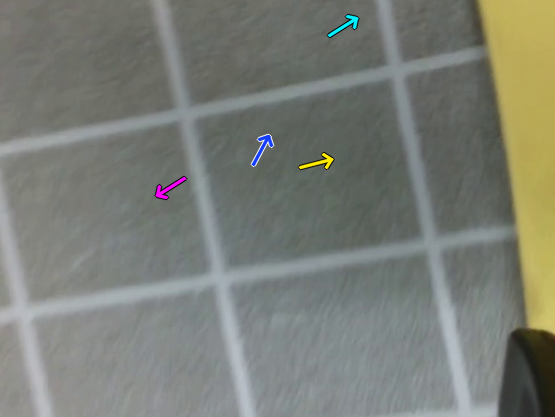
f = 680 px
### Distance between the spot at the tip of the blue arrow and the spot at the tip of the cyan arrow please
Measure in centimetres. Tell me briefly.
Roughly 3.6 cm.

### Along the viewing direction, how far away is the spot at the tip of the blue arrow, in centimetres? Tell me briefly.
16.9 cm, roughly.

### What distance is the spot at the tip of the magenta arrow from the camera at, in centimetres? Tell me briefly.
Around 17.6 cm.

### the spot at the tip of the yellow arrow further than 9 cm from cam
yes

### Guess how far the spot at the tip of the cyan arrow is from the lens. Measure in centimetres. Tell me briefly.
I'd estimate 16.5 cm.

